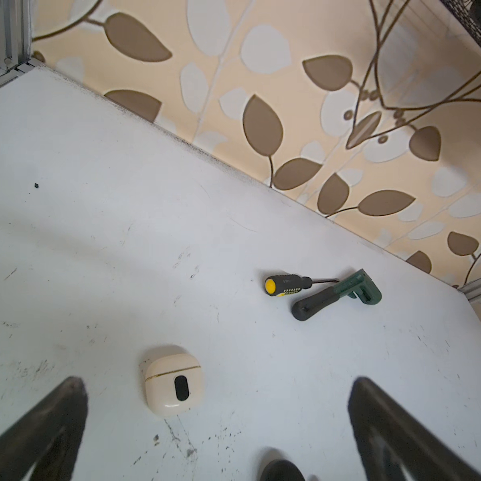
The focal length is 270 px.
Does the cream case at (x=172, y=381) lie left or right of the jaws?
left
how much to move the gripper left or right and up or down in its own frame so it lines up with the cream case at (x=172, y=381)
1.5 in to the left / 4.8 in down
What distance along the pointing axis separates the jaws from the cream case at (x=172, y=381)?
about 3.8 in
